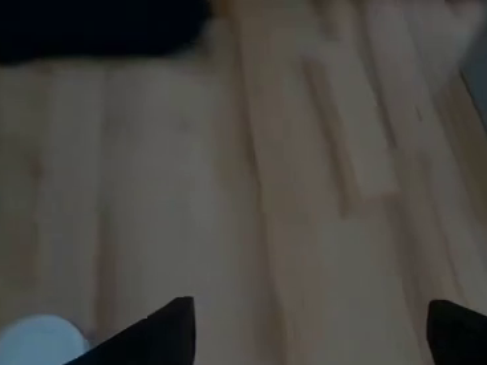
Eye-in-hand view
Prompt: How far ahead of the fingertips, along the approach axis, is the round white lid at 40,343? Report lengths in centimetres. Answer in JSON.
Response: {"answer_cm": 7.8}

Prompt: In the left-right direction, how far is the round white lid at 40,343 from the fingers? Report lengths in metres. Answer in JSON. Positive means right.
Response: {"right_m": -0.123}

